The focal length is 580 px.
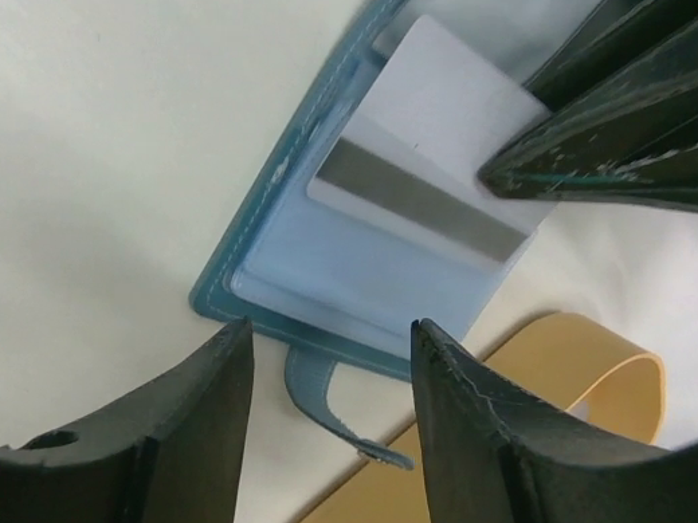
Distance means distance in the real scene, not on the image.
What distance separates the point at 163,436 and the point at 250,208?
88 millimetres

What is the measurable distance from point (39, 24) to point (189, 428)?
8.6 cm

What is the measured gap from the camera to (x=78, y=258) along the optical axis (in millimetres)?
136

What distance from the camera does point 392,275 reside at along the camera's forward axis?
7.28 inches

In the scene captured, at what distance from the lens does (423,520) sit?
0.202 m

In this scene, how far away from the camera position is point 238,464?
121 millimetres

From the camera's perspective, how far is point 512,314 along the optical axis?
9.54 inches

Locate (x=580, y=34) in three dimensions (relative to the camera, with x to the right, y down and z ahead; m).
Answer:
(0.069, -0.068, 0.174)

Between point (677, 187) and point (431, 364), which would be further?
point (677, 187)

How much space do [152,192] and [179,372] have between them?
0.173 ft

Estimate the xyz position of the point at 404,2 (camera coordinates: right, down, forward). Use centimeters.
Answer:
(1.4, -6.8, 15.1)

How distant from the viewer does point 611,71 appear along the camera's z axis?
0.169 metres

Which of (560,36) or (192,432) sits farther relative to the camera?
(560,36)

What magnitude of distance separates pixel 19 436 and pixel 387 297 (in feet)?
0.365

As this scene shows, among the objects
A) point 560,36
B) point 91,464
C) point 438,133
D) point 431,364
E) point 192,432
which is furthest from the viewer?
point 560,36

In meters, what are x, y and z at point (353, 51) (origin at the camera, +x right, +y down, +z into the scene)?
(0.001, -0.054, 0.148)

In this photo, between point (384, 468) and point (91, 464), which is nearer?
point (91, 464)

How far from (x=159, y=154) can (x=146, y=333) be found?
49 millimetres

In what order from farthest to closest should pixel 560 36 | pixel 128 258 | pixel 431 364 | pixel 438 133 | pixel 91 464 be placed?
pixel 560 36
pixel 438 133
pixel 128 258
pixel 431 364
pixel 91 464

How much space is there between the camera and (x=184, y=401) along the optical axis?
89 millimetres

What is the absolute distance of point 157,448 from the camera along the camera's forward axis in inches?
2.73

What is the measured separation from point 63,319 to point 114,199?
0.033 m

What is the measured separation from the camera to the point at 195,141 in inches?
5.48
